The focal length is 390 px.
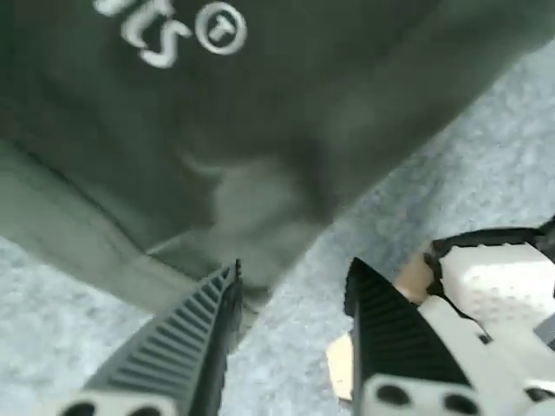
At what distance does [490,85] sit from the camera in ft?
0.449

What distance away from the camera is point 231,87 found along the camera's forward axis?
11.3cm

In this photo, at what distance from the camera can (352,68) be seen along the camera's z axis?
0.391 ft

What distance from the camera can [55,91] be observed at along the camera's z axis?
4.19 inches

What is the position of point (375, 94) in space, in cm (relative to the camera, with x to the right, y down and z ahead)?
(3.4, -3.6, 12.7)

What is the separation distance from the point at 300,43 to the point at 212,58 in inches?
0.98

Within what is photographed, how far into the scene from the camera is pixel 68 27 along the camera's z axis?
0.097m

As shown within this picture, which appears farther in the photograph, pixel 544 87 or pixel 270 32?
pixel 544 87

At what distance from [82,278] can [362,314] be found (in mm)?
100

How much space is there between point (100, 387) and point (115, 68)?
78 millimetres

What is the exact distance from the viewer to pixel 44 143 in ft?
0.376

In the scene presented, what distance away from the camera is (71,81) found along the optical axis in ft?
0.346

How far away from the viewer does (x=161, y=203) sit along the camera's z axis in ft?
0.434

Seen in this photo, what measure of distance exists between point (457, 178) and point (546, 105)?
42 mm

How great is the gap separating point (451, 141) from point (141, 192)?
0.368 ft

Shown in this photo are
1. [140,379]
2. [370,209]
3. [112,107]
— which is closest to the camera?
[140,379]

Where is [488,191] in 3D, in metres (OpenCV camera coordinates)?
(0.092, -0.006, 0.166)

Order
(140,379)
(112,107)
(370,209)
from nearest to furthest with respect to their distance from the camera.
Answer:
(140,379), (112,107), (370,209)

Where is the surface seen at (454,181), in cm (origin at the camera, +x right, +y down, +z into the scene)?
(7.4, -1.0, 15.8)

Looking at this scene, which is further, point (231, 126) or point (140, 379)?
point (231, 126)

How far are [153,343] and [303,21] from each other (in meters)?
0.090

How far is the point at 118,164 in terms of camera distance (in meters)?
0.122

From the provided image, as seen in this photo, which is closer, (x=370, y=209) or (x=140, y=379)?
(x=140, y=379)
